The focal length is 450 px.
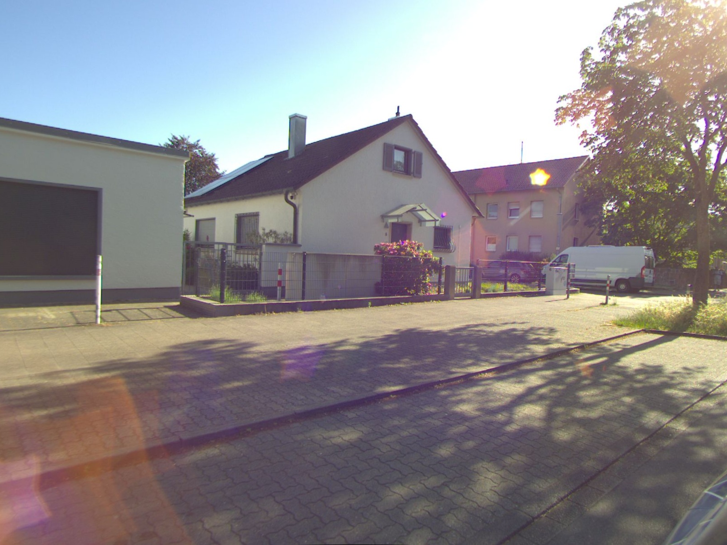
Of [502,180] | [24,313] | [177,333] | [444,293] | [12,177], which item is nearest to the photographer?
[177,333]

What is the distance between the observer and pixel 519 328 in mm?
8979

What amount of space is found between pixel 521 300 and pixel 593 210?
30.1m

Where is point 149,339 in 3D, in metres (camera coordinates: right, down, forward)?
(-3.13, 0.94, 6.54)

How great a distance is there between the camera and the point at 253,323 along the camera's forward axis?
8198mm

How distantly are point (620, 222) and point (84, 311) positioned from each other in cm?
3563

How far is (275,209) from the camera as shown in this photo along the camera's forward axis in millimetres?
14566

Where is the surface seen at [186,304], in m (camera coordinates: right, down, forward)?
(-3.90, 0.69, 9.86)

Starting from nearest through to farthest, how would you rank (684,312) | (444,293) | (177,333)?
(177,333) → (684,312) → (444,293)

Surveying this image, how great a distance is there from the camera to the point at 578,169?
519 inches

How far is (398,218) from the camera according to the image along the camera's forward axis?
50.8 feet

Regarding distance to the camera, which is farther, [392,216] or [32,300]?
[392,216]

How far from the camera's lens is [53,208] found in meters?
9.32

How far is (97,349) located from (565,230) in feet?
116

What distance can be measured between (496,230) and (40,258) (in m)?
35.2

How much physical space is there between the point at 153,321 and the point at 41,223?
379cm

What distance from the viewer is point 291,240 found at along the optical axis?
1377 centimetres

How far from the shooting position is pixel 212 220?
18.7 metres

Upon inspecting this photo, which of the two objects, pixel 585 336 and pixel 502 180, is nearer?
pixel 585 336

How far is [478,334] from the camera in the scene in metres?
8.26

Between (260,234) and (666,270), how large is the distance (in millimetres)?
28257

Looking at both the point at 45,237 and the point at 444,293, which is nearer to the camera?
the point at 45,237

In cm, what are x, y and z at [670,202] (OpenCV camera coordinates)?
(2120, -465, 3142)
